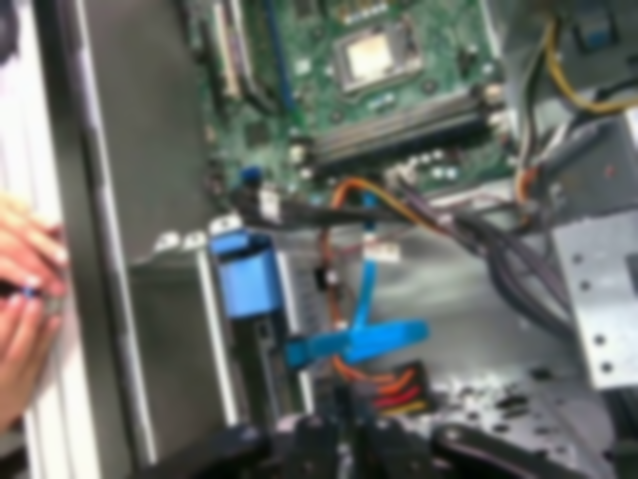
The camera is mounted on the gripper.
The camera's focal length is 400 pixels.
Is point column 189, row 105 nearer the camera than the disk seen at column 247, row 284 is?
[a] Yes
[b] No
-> [b] No
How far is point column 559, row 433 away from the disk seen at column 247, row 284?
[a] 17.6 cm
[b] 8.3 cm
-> [a] 17.6 cm
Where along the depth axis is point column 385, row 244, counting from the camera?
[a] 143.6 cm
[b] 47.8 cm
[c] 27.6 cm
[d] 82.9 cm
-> [c] 27.6 cm
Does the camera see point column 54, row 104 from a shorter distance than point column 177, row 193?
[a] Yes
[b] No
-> [a] Yes
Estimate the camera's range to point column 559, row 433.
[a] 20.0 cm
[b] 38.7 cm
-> [a] 20.0 cm
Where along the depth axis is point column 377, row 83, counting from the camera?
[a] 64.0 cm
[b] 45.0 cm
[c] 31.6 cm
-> [c] 31.6 cm
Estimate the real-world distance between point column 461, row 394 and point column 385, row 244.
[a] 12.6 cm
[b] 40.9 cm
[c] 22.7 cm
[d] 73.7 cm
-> [a] 12.6 cm
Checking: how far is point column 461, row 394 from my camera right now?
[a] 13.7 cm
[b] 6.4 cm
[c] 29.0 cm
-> [c] 29.0 cm
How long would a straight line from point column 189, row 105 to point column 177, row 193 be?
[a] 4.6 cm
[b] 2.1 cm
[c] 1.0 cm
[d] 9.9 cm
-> [d] 9.9 cm
